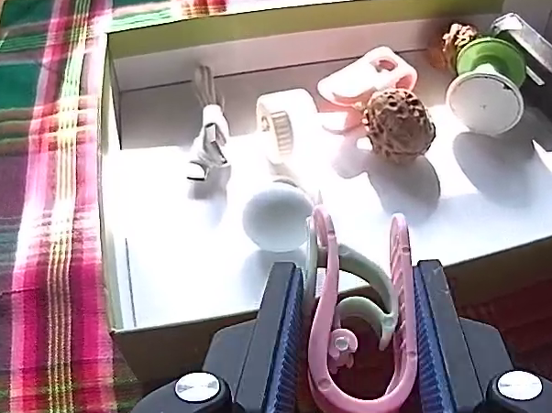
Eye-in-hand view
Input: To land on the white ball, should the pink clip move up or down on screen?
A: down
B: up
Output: A
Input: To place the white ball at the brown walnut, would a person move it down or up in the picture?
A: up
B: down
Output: A
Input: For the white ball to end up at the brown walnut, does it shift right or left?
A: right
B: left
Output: A
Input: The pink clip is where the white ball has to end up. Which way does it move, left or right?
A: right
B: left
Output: A
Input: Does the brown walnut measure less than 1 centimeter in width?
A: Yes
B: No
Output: B
